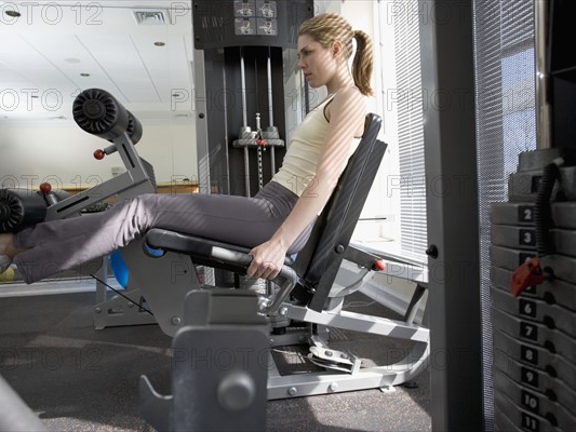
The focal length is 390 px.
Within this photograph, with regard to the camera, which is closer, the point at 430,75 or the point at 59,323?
the point at 430,75

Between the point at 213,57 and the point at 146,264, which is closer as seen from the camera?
the point at 146,264

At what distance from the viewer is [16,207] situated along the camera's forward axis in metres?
1.08

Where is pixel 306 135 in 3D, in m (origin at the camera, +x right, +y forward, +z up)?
(0.06, 1.36, 0.28)

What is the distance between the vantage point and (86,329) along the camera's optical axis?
2.29 meters

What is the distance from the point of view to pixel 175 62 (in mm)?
4104

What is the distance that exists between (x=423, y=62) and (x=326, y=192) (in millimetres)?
489

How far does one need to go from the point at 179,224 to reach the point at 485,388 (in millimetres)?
848

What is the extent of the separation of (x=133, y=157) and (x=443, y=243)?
1231 millimetres

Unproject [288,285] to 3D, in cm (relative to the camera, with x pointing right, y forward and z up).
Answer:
(0, 119, -21)

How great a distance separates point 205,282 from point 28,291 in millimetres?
2117

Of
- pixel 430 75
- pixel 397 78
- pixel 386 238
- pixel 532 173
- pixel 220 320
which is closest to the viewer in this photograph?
pixel 220 320

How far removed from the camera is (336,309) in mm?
1499

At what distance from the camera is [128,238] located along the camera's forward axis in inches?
44.5

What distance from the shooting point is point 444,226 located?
2.32 feet

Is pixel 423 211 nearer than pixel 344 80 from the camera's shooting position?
No

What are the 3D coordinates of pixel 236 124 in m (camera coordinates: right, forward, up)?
(-0.27, 2.05, 0.48)

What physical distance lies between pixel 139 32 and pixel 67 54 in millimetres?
902

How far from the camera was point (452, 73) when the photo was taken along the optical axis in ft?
2.31

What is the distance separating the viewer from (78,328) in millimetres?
2300

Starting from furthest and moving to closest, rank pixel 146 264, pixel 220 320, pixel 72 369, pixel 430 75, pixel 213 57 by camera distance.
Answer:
pixel 213 57
pixel 72 369
pixel 146 264
pixel 430 75
pixel 220 320

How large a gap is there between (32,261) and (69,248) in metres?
0.10

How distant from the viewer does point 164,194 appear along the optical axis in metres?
1.20
